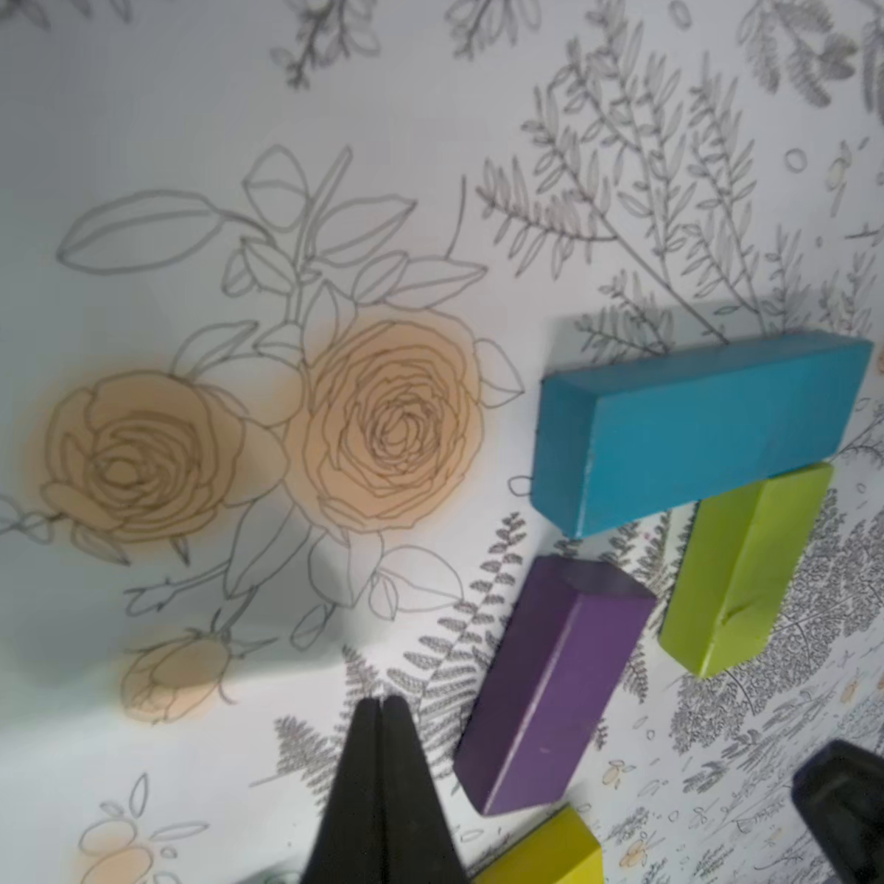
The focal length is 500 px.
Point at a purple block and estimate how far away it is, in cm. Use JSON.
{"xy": [580, 612], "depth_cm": 10.7}
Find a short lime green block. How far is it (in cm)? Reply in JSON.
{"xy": [751, 529], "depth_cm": 12.6}
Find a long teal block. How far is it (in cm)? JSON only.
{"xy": [663, 431], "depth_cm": 9.9}
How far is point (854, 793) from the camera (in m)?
0.11
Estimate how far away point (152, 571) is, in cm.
8.1
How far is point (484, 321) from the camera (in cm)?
9.0
